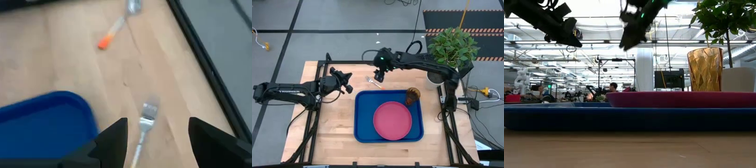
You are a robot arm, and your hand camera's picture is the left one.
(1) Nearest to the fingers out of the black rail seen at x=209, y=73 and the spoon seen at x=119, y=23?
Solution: Between the black rail seen at x=209, y=73 and the spoon seen at x=119, y=23, the end effector is closest to the black rail.
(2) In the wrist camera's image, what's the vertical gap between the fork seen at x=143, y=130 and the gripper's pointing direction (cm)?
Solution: To line the gripper up with the fork seen at x=143, y=130 in its own frame, it must move 11.3 centimetres down.
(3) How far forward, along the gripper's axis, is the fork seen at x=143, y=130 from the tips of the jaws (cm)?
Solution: Along the tool axis, the fork seen at x=143, y=130 sits beyond the tool tip by 17.0 centimetres.
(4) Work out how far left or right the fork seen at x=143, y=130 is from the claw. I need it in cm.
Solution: I need to move sideways to line up with the fork seen at x=143, y=130, and the move is 0.7 centimetres to the left.
